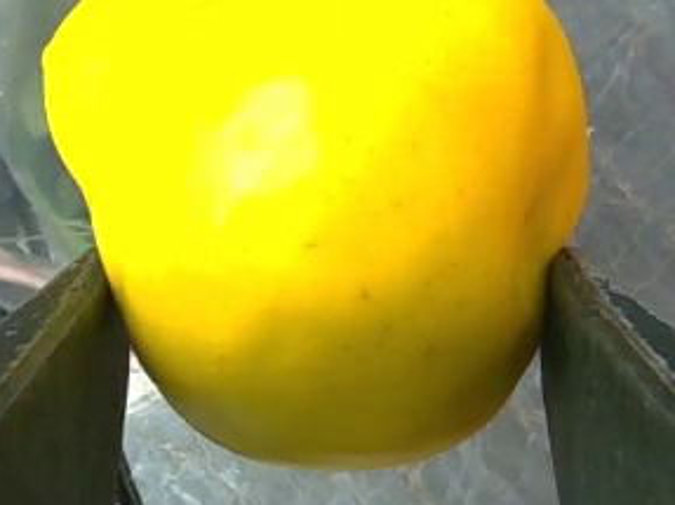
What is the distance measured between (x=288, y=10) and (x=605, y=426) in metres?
0.058

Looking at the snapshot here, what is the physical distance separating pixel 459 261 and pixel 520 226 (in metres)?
0.011

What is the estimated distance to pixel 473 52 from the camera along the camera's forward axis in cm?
11.6

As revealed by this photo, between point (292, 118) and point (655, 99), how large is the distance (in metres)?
0.309

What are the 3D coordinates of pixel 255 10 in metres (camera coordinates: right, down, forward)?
(-0.010, -0.029, 0.120)

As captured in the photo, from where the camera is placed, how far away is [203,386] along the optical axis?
0.388 ft

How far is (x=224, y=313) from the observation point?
0.112 m

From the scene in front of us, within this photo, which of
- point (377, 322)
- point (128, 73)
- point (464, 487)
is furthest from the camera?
point (464, 487)

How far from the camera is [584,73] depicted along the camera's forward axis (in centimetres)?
39.5

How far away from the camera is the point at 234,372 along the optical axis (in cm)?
11.5

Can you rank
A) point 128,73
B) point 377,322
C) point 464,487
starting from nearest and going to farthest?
1. point 377,322
2. point 128,73
3. point 464,487

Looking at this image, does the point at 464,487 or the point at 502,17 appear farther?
the point at 464,487

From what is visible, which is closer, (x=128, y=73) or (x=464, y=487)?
(x=128, y=73)

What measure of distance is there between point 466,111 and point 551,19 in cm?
2.4

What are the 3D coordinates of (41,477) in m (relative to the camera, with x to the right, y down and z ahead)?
(-0.027, 0.021, 0.096)

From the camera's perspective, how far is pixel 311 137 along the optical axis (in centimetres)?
10.9

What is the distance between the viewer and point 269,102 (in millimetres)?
112

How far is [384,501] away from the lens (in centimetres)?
36.8

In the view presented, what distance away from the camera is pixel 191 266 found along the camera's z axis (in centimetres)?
11.2

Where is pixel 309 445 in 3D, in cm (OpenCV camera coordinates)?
(-0.3, 2.2, 12.3)

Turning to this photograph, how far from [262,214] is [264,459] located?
0.035 meters

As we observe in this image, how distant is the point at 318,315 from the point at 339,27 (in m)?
0.033
